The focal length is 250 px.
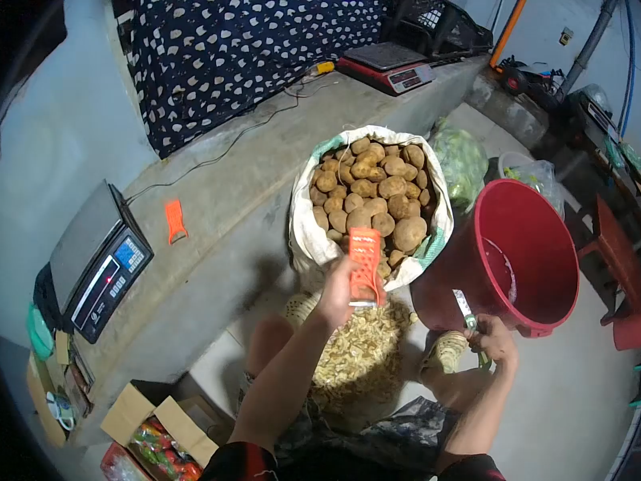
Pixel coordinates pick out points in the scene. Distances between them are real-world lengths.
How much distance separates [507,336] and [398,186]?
16.02 inches

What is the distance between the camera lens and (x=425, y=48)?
31.91 inches

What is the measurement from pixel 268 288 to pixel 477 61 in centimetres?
212.1

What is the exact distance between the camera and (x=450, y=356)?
0.722 meters

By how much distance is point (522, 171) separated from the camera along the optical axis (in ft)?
3.411

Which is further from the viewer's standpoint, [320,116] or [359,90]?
[359,90]

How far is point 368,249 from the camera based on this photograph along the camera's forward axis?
1.318 ft

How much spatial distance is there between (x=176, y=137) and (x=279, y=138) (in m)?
0.352

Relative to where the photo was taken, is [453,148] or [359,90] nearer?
[359,90]

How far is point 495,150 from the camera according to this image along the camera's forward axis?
1313 millimetres

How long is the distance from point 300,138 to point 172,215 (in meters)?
0.421

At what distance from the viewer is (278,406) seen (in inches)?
12.74

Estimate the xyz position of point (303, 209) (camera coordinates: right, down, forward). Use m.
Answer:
(-0.033, -0.061, 0.481)

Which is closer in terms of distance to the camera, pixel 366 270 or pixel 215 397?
pixel 366 270

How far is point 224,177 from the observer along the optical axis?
623 millimetres

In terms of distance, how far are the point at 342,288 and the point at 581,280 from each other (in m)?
1.543

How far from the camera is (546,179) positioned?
95.7 cm

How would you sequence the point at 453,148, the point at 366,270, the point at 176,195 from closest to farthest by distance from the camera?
the point at 366,270, the point at 176,195, the point at 453,148

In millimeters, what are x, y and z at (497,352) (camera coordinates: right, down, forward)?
(302, 202, 314)

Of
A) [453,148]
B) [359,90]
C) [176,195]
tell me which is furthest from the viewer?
[453,148]

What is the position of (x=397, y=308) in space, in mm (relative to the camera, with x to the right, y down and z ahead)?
(300, 271, 917)

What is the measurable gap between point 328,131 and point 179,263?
55.1 centimetres

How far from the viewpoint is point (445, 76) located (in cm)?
95.7
